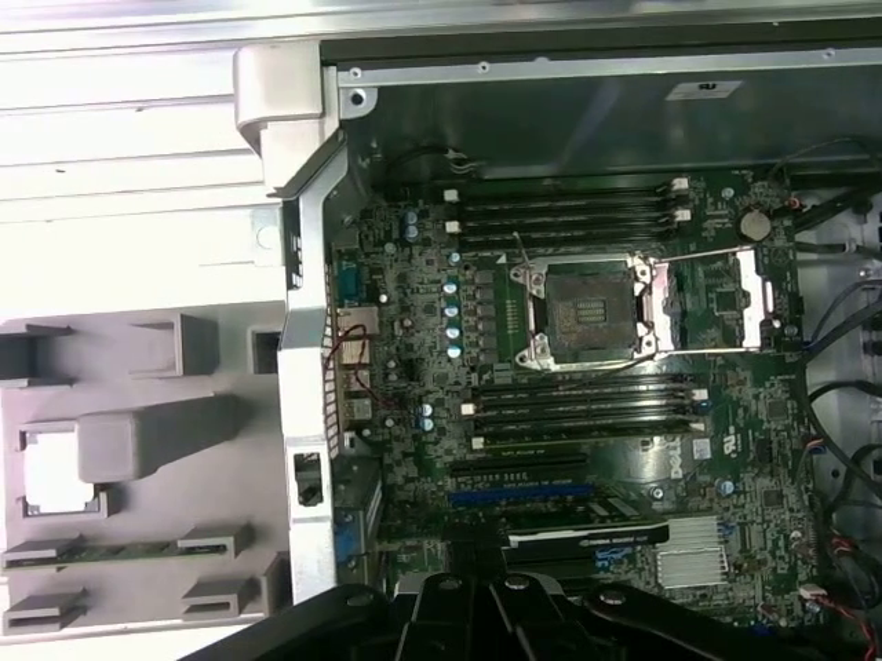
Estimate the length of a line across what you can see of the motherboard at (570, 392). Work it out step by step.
Actual span ~ 27.1 cm
Edge pixels: (562, 180), (578, 594)
Apparent span = sqrt((578 - 562)**2 + (594 - 180)**2) = 414 px
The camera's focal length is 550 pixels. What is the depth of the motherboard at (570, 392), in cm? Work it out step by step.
Depth = focal length * actual span / apparent span = 550 * 27.1 / 414 = 36.0 cm
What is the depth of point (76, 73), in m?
0.377
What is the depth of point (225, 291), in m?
0.373
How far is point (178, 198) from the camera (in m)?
0.376
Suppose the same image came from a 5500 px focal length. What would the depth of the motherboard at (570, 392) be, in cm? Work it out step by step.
Depth = focal length * actual span / apparent span = 5500 * 27.1 / 414 = 360.0 cm
